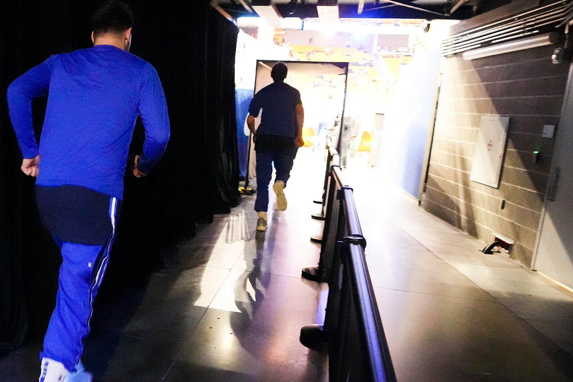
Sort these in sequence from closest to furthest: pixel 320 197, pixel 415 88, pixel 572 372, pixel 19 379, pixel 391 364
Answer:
pixel 391 364, pixel 19 379, pixel 572 372, pixel 320 197, pixel 415 88

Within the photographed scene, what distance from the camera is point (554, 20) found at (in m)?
4.84

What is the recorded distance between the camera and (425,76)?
28.3 feet

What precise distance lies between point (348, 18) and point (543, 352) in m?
4.70

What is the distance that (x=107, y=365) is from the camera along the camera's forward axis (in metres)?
2.33

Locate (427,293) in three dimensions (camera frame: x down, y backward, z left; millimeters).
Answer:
(912, -3961, -1236)

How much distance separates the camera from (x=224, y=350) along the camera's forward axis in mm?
2611

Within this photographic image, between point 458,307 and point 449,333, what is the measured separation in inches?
22.6

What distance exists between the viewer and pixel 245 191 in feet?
25.1

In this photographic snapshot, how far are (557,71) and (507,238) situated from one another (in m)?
1.94

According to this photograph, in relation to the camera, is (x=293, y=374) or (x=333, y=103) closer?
(x=293, y=374)

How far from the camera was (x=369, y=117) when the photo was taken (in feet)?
57.3

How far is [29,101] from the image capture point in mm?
1854

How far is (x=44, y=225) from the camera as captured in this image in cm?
180

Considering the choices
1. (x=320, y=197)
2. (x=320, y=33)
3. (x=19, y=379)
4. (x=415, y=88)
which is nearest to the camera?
(x=19, y=379)

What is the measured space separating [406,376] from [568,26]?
398cm

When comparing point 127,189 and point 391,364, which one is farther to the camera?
point 127,189

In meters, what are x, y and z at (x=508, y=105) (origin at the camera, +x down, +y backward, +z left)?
(-1.05, -5.66, -2.73)

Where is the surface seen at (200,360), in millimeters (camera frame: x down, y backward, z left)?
(973, -2477, 496)

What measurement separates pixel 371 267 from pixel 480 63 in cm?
368

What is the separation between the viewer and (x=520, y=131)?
17.6 ft

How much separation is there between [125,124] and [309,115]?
47.1ft

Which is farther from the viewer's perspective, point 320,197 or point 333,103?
point 333,103
